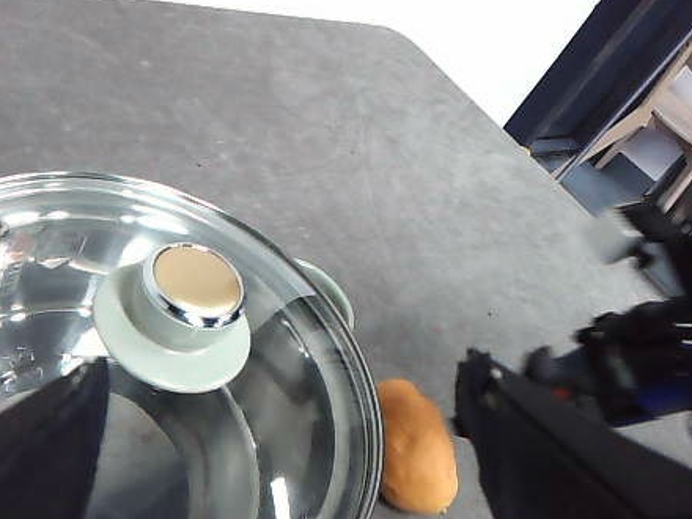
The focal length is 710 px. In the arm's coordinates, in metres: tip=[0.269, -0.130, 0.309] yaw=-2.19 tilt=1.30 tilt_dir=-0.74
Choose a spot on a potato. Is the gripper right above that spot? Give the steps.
Potato: pixel (417, 445)
Where the gripper would land: below the picture
Offset right in the picture ~ 0.203 m
Offset up in the picture ~ 0.204 m
Picture right, in the arm's axes = (cos(yaw), sin(yaw)) = (cos(-2.19), sin(-2.19)) = (-0.580, -0.814)
Picture up, in the arm's axes = (-sin(yaw), cos(yaw)) = (0.814, -0.580)
Move = offset right * picture right + offset up * picture up = 0.203 * (-0.580, -0.814) + 0.204 * (0.814, -0.580) = (0.048, -0.284) m
Target = tip + move = (0.269, -0.130) + (0.048, -0.284) = (0.317, -0.414) m
Length of the move = sqrt(0.048**2 + (-0.284)**2) = 0.288 m
Lined up (within 0.02 m)? 0.288 >= 0.02, so no
